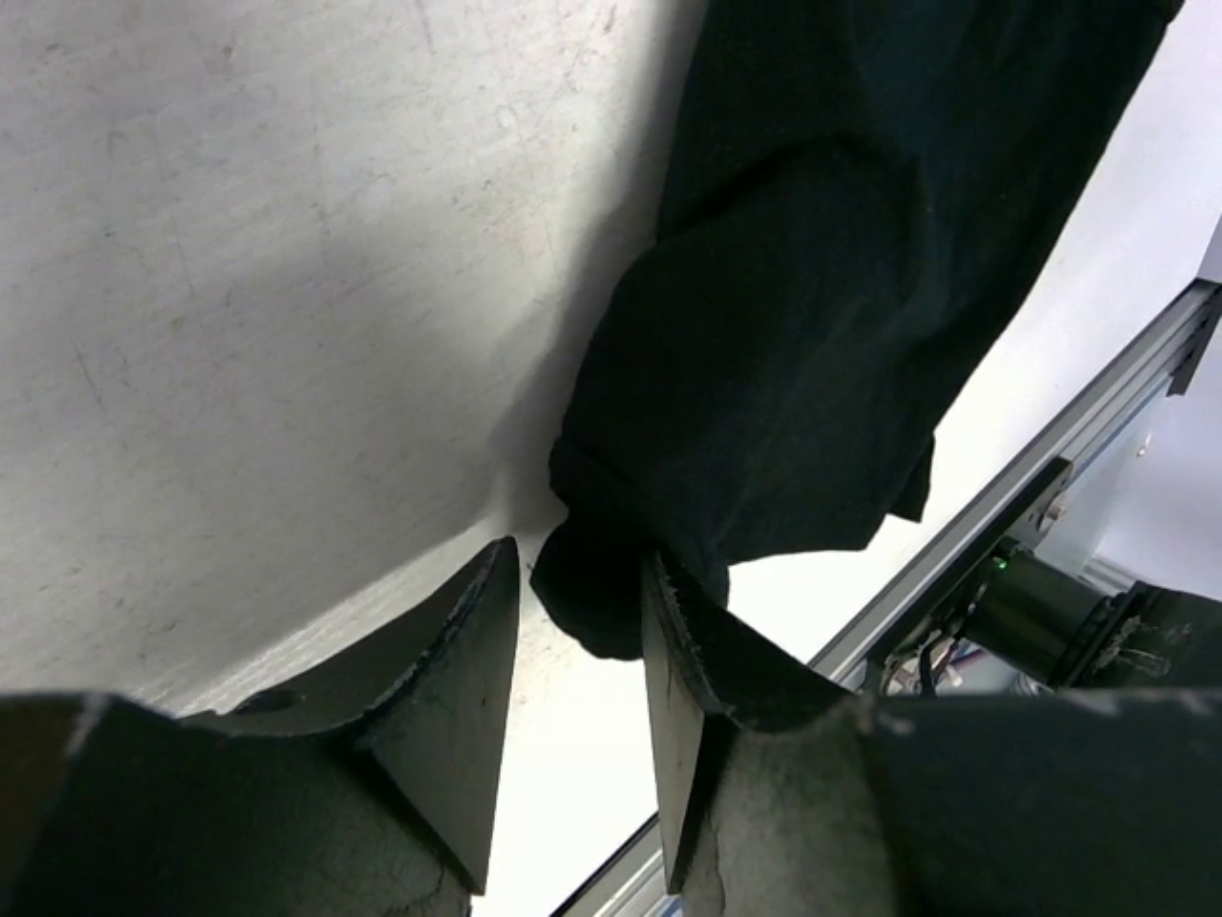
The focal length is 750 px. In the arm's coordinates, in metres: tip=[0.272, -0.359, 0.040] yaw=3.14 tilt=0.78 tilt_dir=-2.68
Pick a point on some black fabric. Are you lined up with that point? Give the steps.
Black fabric: pixel (884, 161)
Spot straight below the gripper: (513, 501)
Offset right in the picture: about 0.090 m
Offset up in the picture: about 0.063 m
Picture right, in the arm's axes = (cos(yaw), sin(yaw)) = (cos(3.14), sin(3.14)) = (-1.000, 0.002)
Picture up, in the arm's axes = (-sin(yaw), cos(yaw)) = (-0.002, -1.000)
Move = offset right * picture right + offset up * picture up = 0.090 * (-1.000, 0.002) + 0.063 * (-0.002, -1.000) = (-0.090, -0.063) m
Target = tip + move = (0.272, -0.359) + (-0.090, -0.063) = (0.182, -0.422) m
Length of the move = sqrt((-0.090)^2 + (-0.063)^2) = 0.110 m
Lined up (within 0.02 m)? 0.110 >= 0.02, so no
